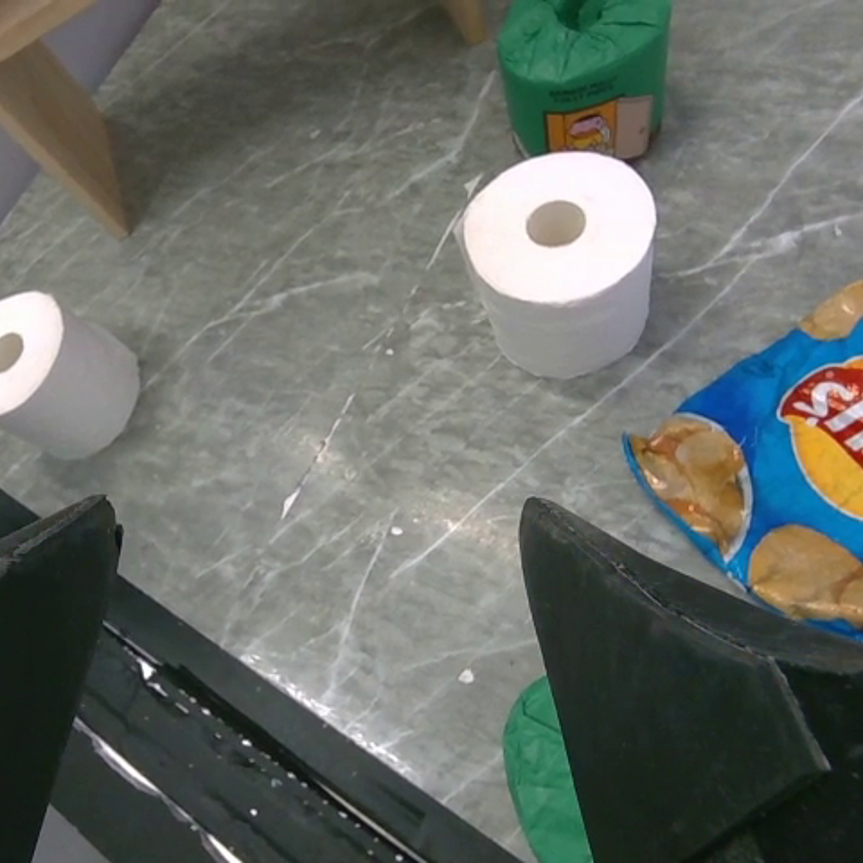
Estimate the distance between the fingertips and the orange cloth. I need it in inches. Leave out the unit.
can't see any orange cloth

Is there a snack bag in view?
yes

